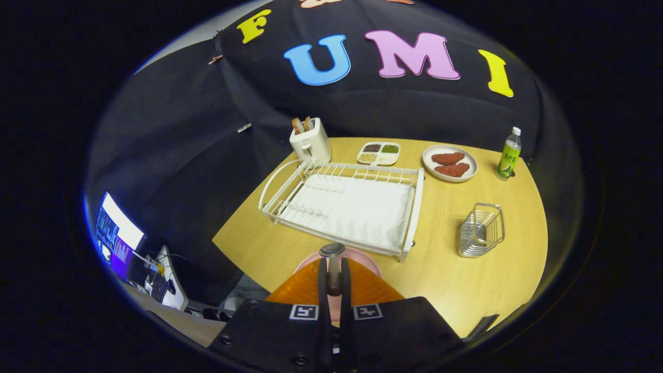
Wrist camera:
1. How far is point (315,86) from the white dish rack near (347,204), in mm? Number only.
666
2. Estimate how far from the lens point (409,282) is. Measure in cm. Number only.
28.2
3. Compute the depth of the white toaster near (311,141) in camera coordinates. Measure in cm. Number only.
57.0
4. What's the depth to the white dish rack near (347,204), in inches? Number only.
19.0
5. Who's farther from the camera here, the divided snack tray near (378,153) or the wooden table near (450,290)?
divided snack tray
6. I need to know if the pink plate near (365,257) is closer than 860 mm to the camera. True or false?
true
